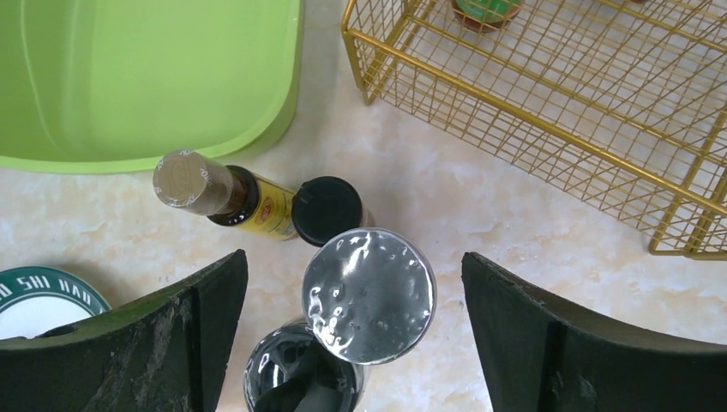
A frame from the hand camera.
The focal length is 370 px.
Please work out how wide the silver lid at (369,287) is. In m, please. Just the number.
0.06
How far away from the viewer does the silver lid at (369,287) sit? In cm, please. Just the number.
16
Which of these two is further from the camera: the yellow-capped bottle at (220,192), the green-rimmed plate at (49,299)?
green-rimmed plate
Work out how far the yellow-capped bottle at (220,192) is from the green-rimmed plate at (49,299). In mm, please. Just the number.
268
